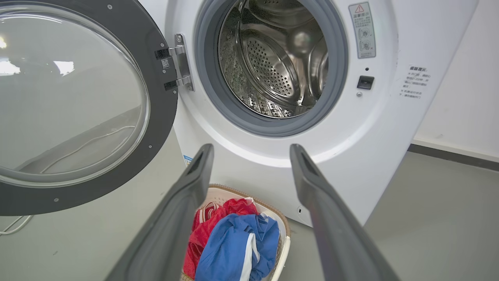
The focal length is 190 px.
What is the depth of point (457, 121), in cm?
74.0
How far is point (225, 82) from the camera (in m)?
0.549
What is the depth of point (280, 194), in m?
0.571
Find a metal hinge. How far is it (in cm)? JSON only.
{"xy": [179, 51], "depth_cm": 46.8}
